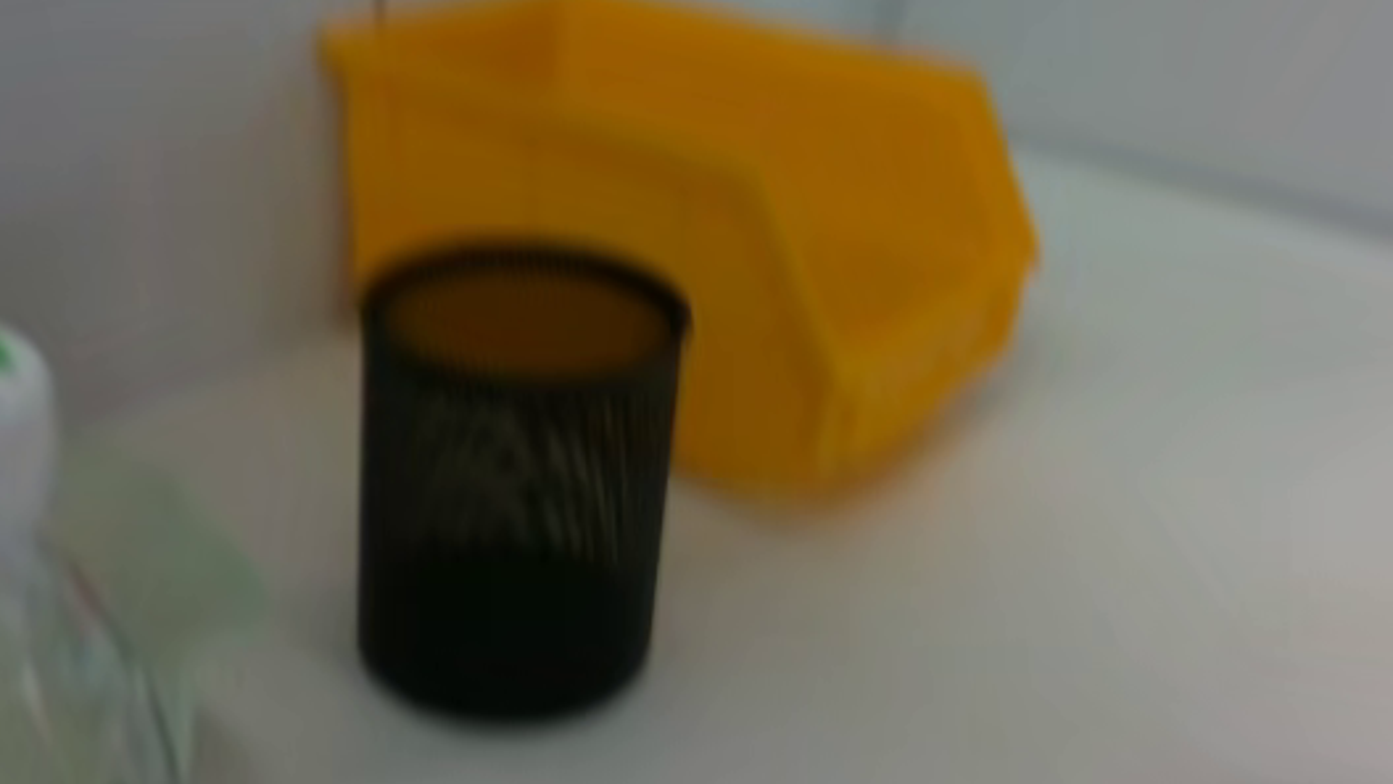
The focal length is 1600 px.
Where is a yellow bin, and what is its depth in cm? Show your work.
Position in the image: (824, 188)
Endpoints: (350, 165), (1013, 318)
Apparent size = √((1013 − 350)² + (318 − 165)²) = 680 px
Actual size ≈ 23.1 cm
Distance = focal length × actual size ÷ apparent size = 1600 × 23.1 ÷ 680 = 54.4 cm
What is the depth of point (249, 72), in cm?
52.6
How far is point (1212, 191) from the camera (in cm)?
74.6
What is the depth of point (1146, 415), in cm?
54.5
